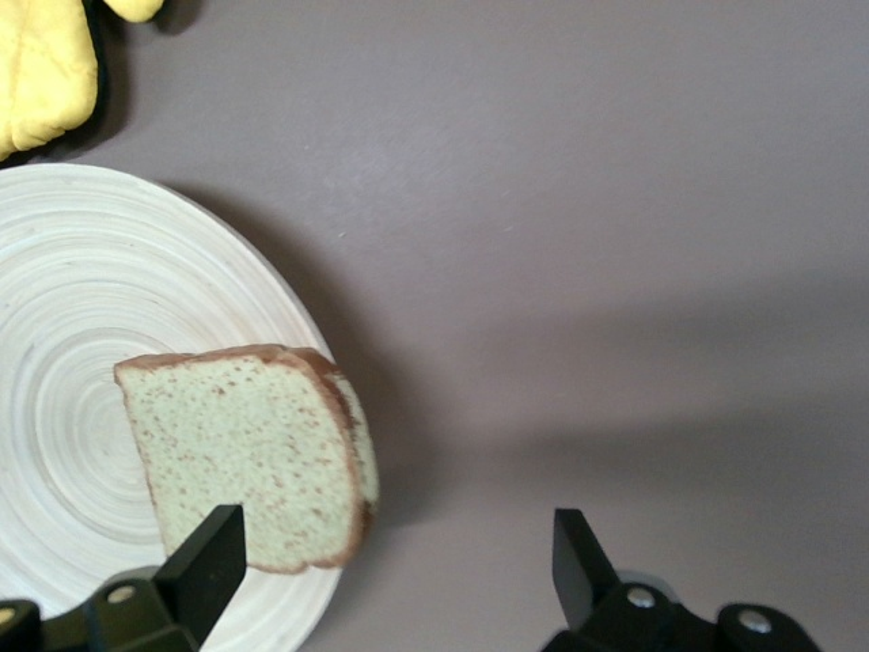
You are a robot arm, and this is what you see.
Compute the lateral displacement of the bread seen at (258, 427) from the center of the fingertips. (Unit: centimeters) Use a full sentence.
The TCP must translate sideways to align with the bread seen at (258, 427), by 7.0 cm left.
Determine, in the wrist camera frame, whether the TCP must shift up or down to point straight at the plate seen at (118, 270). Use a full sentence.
For the jaws to point directly at the plate, the camera frame direction is up.
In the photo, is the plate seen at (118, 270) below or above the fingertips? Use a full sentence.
In the photo, the plate seen at (118, 270) is above the fingertips.
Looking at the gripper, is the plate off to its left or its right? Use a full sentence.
The side of the gripper that the plate is on is the left.
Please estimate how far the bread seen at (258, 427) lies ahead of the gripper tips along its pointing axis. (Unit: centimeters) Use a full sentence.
The bread seen at (258, 427) lies ahead of the gripper tips, along the gripper axis, by 7.6 cm.
